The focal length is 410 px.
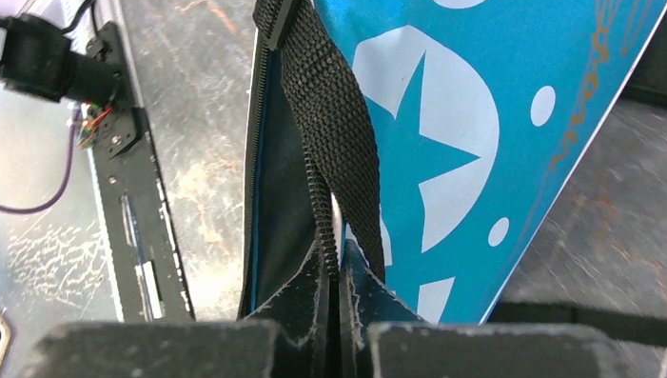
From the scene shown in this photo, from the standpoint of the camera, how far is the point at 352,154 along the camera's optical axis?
110mm

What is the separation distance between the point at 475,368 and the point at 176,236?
49.6 centimetres

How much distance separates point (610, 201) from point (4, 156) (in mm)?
900

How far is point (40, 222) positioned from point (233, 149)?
0.406 m

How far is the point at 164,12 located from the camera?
549 millimetres

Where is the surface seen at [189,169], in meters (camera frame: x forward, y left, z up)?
(0.487, 0.169, 0.022)

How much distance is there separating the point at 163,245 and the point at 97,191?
158 millimetres

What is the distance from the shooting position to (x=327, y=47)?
0.108 m

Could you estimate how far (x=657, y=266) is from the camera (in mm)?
254

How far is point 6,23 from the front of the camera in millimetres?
439

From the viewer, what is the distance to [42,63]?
47.1 cm

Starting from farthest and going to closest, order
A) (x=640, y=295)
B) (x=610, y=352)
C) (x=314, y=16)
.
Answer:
(x=640, y=295) → (x=314, y=16) → (x=610, y=352)

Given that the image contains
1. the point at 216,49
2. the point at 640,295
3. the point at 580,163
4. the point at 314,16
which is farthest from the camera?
the point at 216,49

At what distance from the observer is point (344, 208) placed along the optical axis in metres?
0.112

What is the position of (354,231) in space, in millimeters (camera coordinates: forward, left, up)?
(114, -6, -12)

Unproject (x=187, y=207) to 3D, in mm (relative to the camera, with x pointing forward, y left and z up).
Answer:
(482, 170, -21)

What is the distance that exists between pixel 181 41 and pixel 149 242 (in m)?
0.254

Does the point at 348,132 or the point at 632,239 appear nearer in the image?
the point at 348,132

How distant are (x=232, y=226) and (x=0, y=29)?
315 millimetres

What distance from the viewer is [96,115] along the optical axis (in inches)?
22.79

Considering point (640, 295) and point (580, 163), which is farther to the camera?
point (580, 163)

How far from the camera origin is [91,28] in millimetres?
633

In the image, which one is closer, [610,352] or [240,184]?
[610,352]
